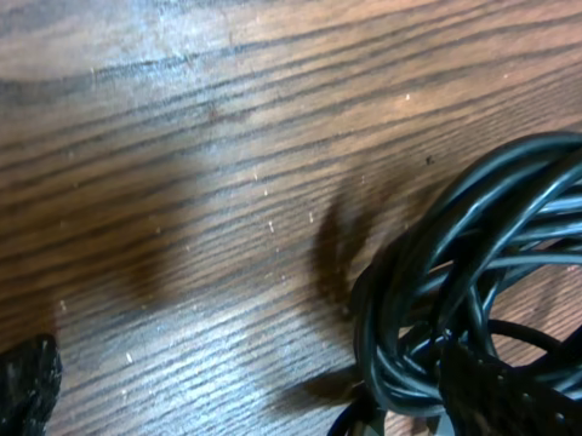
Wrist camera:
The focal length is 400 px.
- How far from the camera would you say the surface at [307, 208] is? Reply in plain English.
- The camera sees the surface at [307, 208] at a depth of 119 mm.
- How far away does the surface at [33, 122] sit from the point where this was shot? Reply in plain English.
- The camera is separated from the surface at [33, 122] by 87 mm.
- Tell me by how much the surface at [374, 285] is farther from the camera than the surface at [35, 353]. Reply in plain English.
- The surface at [374, 285] sits deeper in the scene than the surface at [35, 353], by 24 mm.
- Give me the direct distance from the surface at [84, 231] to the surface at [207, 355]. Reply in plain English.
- A string stretched from the surface at [84, 231] to the surface at [207, 355] would measure 50 mm.
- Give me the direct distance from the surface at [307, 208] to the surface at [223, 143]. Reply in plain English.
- A straight line from the surface at [307, 208] to the surface at [223, 143] would be 32 mm long.
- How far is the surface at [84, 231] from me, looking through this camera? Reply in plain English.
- From the lens, the surface at [84, 231] is about 95 mm away.
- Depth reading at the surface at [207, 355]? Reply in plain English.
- Looking through the camera, the surface at [207, 355] is about 113 mm away.
